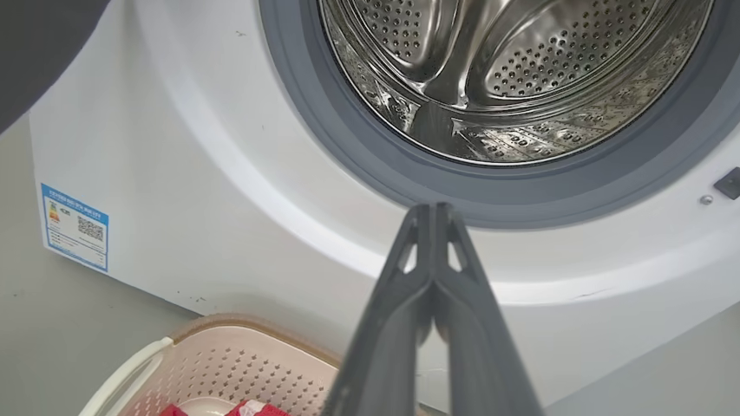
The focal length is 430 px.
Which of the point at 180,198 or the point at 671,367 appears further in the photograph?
the point at 671,367

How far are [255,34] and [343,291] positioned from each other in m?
0.256

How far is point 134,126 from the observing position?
0.376 m

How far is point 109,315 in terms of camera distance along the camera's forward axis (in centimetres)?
54.0

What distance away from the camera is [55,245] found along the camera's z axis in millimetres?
523

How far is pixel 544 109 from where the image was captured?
664 millimetres

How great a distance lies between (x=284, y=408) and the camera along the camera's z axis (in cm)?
51.0

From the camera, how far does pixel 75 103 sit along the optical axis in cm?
37.5

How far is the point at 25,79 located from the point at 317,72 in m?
0.168

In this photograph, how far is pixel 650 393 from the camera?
78.3cm

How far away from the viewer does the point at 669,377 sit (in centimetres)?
83.3

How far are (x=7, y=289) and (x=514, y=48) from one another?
2.356 feet

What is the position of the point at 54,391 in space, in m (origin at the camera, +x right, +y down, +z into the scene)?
(-0.311, 0.182, 0.473)

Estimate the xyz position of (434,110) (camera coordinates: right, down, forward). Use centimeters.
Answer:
(10.5, -16.2, 69.8)

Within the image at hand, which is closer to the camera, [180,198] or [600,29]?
[180,198]

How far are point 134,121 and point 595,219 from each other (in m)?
0.389

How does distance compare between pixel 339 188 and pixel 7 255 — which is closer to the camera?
pixel 339 188

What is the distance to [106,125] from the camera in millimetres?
383

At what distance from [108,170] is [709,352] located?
4.081ft

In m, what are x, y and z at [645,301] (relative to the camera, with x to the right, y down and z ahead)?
(0.248, 0.086, 0.356)

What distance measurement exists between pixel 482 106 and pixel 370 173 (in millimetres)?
419

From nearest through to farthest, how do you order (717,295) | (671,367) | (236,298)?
(717,295)
(236,298)
(671,367)

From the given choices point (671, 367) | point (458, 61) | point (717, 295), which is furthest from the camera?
point (671, 367)
